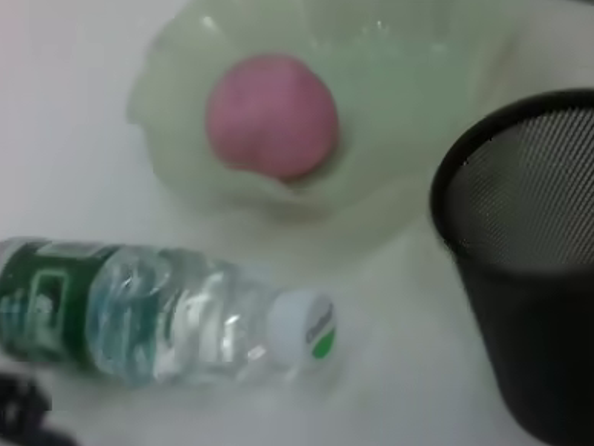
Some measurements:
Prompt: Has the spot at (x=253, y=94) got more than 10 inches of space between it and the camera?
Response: yes

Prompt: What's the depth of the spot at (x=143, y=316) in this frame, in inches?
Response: Around 15.7 inches.

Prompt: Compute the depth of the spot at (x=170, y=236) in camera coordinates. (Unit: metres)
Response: Around 0.510 metres.

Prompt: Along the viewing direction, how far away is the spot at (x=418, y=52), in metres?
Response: 0.538 metres, roughly.

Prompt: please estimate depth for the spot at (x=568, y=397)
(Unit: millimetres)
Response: 310 millimetres.

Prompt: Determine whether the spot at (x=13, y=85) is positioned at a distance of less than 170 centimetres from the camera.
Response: yes

